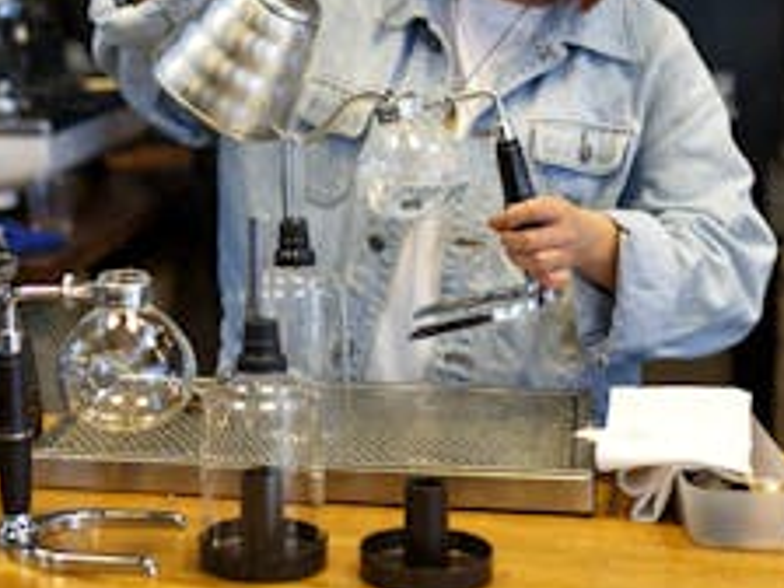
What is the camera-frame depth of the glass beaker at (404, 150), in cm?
157.1
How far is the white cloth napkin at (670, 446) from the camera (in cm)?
151.0
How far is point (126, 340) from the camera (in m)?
1.57
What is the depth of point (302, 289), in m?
1.66
